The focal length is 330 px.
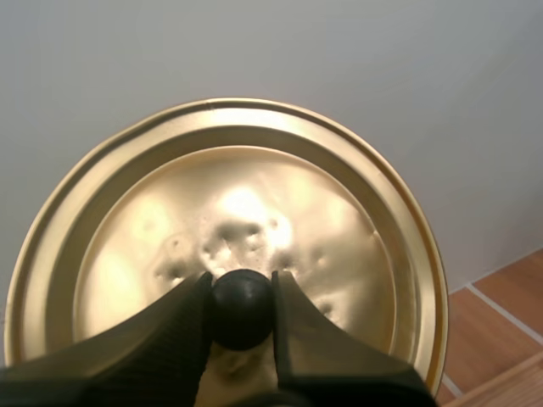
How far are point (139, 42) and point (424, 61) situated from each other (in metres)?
0.284

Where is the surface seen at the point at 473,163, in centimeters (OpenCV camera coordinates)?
(26.8, -5.4, 44.8)

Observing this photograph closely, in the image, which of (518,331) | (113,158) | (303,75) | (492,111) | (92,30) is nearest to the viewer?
(113,158)

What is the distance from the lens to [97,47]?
0.802 feet

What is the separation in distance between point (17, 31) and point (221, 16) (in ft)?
0.468

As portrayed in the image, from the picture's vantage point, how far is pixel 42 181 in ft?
0.884

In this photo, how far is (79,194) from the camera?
147mm

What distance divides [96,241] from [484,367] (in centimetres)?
57.2

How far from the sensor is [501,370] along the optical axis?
1.595 feet

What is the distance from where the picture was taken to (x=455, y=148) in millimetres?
423

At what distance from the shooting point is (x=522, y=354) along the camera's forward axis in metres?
0.500

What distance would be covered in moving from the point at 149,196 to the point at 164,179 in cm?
1.1

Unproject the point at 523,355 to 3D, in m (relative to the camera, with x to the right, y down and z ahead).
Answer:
(0.374, 0.234, 0.498)

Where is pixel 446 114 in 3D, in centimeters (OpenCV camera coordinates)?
(20.3, -10.6, 39.4)

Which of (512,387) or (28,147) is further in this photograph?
(512,387)

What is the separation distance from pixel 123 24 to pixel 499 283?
71.7 centimetres

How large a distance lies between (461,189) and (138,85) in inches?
16.88

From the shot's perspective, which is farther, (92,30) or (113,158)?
(92,30)

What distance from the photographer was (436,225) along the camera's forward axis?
1.570 ft

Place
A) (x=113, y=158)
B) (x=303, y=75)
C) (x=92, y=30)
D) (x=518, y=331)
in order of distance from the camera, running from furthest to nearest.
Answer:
1. (x=518, y=331)
2. (x=303, y=75)
3. (x=92, y=30)
4. (x=113, y=158)

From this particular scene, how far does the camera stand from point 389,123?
0.370 m

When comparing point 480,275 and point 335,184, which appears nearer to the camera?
point 335,184

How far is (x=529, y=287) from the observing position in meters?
0.601
